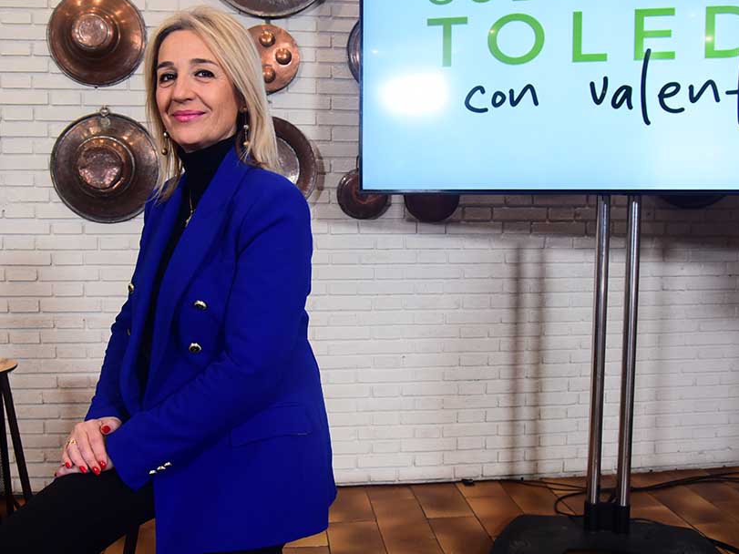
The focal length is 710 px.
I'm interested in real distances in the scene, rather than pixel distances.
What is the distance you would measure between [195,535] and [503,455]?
1870 millimetres

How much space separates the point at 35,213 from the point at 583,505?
7.28ft

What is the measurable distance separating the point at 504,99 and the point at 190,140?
1.02 m

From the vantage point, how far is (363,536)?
2354mm

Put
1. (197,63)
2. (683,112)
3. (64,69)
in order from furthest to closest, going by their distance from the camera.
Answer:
(64,69), (683,112), (197,63)

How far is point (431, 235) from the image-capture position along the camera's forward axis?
8.87ft

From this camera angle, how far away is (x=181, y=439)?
1181 millimetres

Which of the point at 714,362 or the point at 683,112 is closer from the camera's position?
the point at 683,112

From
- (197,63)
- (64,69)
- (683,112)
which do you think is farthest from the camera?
(64,69)

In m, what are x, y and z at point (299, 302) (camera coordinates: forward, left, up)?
(1.24, 0.12, -0.05)

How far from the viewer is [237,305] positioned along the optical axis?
1.20 meters

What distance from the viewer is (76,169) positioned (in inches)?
98.7

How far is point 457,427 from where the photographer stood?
9.21ft

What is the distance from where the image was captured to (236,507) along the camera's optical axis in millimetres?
1173

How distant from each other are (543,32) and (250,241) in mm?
1178

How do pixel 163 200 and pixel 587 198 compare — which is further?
pixel 587 198

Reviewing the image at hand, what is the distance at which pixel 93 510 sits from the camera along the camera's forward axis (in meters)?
1.22

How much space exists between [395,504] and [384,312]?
2.31 ft

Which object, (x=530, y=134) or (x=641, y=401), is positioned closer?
(x=530, y=134)

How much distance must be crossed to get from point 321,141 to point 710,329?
67.5 inches

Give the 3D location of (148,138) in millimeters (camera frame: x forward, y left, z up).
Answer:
(2528, 790, 492)

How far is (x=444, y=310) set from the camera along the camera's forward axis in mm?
2744

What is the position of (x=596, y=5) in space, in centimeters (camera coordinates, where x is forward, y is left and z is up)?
(193, -62, 74)
